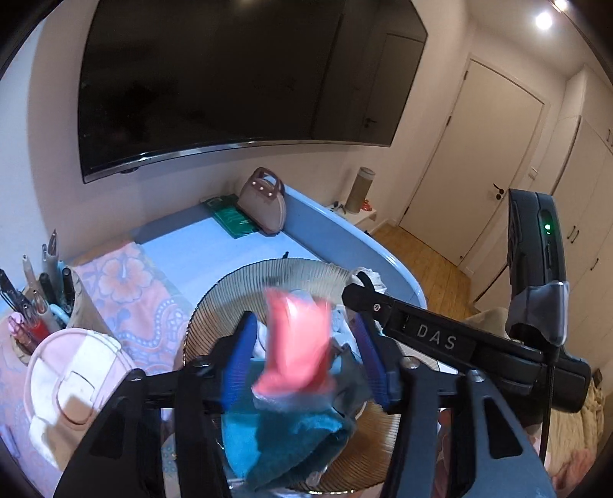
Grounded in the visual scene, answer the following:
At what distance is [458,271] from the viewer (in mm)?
2263

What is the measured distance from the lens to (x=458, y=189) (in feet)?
6.332

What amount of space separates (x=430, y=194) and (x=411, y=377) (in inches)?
100.74

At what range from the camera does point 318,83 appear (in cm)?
35.9

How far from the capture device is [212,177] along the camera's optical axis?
1.480 feet

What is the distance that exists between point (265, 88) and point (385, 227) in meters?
2.363

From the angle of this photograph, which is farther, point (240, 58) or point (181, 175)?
point (181, 175)

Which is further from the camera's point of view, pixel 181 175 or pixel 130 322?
pixel 181 175

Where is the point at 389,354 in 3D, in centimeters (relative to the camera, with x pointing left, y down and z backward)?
(-3.3, 3.8, -8.0)

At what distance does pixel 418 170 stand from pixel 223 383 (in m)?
2.416

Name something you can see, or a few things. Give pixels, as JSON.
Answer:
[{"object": "pink bag", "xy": [297, 345]}, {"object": "teal towel", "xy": [284, 444]}]

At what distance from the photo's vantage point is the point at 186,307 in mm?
281

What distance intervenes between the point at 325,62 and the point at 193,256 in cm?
42.9

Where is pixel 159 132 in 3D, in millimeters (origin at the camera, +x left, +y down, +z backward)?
(173, -147, -215)

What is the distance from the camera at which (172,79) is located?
0.181m

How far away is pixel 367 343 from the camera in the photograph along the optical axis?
93 mm

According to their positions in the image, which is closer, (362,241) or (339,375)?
(339,375)

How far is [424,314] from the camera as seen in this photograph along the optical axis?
9.6cm
